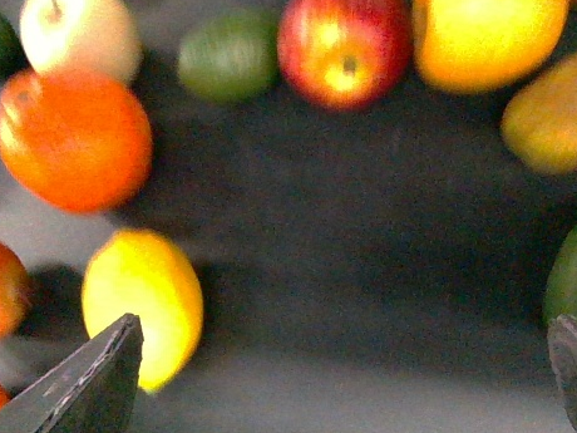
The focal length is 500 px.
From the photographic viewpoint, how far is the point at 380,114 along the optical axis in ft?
0.994

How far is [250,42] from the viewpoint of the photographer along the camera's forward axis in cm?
31.2

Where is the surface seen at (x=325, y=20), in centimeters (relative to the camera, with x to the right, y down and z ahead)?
(2.0, -10.3, 26.4)

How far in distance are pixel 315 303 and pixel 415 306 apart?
55 mm

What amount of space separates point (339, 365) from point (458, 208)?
0.106 metres

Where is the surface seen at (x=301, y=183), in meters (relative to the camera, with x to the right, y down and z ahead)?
(0.008, -0.020, 0.307)

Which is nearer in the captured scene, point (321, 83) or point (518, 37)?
point (518, 37)

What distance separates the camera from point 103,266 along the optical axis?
0.876 feet

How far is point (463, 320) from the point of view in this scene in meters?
0.249

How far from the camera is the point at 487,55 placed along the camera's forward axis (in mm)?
249

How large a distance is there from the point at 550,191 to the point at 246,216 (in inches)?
6.79

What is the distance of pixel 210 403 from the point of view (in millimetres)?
283

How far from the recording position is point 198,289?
0.960ft

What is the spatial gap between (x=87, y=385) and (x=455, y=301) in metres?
0.212

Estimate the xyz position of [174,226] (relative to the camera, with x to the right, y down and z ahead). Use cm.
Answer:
(-7.4, 0.7, 32.9)

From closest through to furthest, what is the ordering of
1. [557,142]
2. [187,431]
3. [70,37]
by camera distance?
[557,142] < [187,431] < [70,37]

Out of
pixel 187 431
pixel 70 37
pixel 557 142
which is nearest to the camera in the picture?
pixel 557 142

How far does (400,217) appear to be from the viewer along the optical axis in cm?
27.9

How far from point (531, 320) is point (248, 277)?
0.155 m

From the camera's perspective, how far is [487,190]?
0.267m

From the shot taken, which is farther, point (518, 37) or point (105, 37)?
point (105, 37)

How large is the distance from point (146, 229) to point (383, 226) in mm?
159

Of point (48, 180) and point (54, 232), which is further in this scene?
point (54, 232)
